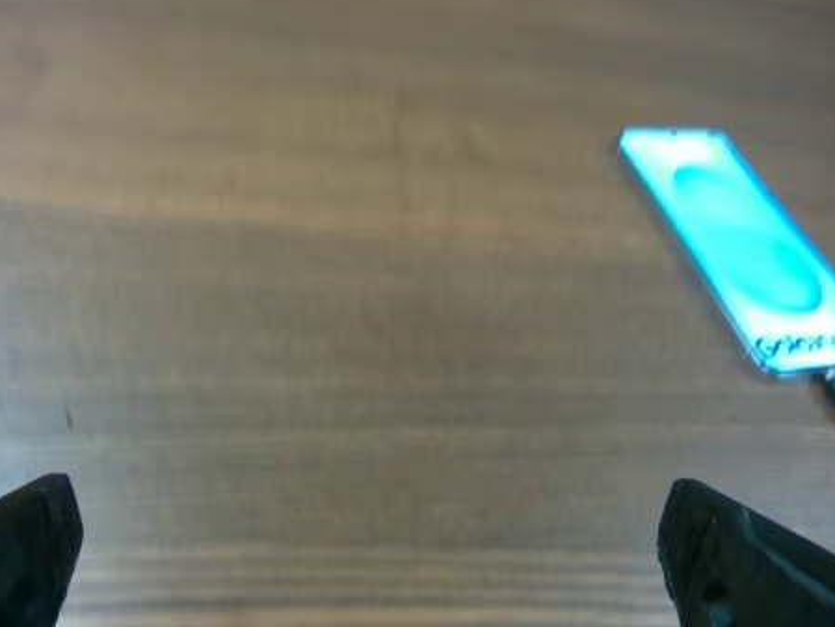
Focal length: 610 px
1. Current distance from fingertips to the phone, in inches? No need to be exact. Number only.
9
